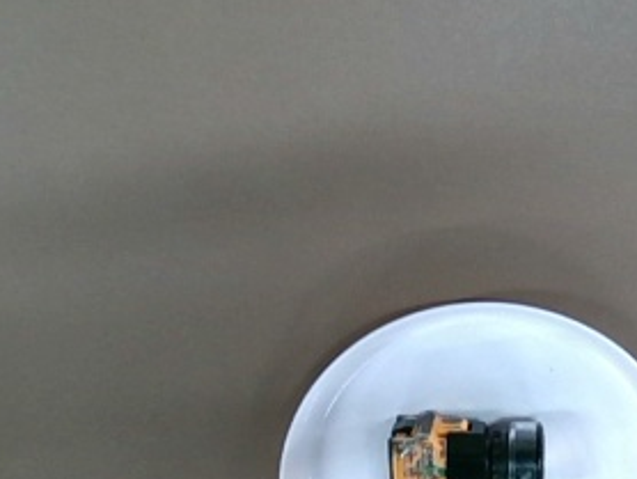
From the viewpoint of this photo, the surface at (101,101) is 39 cm away.
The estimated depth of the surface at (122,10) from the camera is 38 cm.
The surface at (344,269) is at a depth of 39 cm.
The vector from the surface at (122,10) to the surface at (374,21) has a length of 10 cm.
